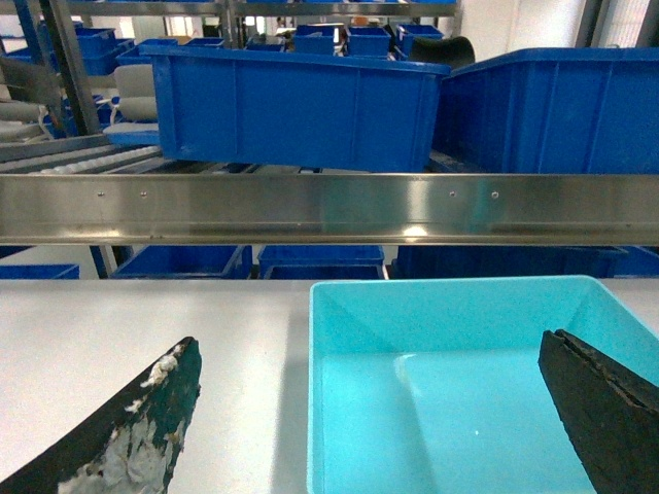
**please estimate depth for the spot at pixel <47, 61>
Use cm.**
103.2 centimeters

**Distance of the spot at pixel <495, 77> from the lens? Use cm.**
57.9 centimeters

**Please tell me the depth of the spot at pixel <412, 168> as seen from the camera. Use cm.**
68.2 centimeters

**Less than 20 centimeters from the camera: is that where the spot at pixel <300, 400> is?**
no

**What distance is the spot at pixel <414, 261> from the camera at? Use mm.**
986 millimeters

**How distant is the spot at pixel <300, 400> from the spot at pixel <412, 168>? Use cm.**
42.0 centimeters

